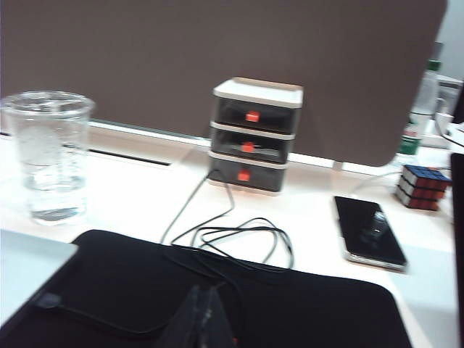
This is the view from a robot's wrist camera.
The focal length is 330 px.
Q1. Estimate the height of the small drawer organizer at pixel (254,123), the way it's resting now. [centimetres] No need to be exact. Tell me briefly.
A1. The small drawer organizer at pixel (254,123) rises 15 centimeters from the table.

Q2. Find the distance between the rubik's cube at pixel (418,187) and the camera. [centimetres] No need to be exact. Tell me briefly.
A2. Measured from the camera, the rubik's cube at pixel (418,187) is 54 centimeters away.

